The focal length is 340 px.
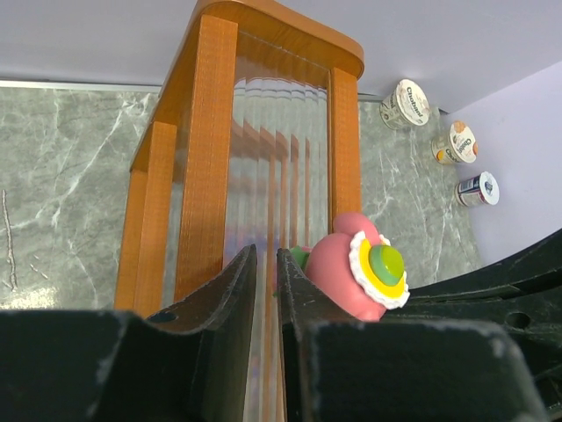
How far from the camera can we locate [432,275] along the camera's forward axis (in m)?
0.67

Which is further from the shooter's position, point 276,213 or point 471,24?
point 471,24

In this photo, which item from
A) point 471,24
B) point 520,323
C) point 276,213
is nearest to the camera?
point 520,323

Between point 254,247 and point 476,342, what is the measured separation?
125 millimetres

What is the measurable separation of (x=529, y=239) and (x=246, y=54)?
77.8 centimetres

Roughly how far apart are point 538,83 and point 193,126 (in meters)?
0.78

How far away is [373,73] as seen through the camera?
618 millimetres

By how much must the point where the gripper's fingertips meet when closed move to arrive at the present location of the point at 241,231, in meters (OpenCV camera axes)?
(-0.013, -0.008, 0.023)

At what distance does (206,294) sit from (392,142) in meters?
0.67

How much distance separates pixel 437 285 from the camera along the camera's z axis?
0.17 metres

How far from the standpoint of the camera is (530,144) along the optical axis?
699 millimetres

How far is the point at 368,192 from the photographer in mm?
628

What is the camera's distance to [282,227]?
191mm

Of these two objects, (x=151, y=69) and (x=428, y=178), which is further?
(x=428, y=178)

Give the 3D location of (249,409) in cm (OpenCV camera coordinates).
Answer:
(-1.5, 9.9, 17.3)

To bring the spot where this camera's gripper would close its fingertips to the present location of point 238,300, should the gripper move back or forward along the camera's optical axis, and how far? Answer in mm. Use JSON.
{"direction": "back", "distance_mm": 59}

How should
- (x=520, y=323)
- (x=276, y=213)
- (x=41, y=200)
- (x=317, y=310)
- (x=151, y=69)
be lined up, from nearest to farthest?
1. (x=317, y=310)
2. (x=520, y=323)
3. (x=276, y=213)
4. (x=41, y=200)
5. (x=151, y=69)

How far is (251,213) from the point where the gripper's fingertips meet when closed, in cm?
3.6

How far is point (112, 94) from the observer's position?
0.43m

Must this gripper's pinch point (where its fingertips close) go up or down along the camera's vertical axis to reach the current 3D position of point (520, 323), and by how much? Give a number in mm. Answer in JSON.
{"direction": "down", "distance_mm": 29}

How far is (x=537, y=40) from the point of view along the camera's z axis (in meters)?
0.57

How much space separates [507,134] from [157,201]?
29.93 inches

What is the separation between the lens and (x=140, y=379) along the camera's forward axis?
0.121 feet

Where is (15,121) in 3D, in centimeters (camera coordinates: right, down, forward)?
(-29.1, -10.1, 37.4)

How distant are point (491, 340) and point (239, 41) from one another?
19.6 centimetres

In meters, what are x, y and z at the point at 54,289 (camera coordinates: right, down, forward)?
(-0.240, 0.081, 0.361)

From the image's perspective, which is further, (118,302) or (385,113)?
(385,113)
